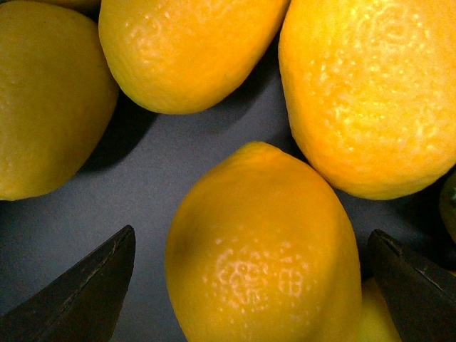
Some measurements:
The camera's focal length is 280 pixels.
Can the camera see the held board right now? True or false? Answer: false
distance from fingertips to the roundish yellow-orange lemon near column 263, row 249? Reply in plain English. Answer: The straight-line distance between the gripper tips and the roundish yellow-orange lemon near column 263, row 249 is 3.0 cm.
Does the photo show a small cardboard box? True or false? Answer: false
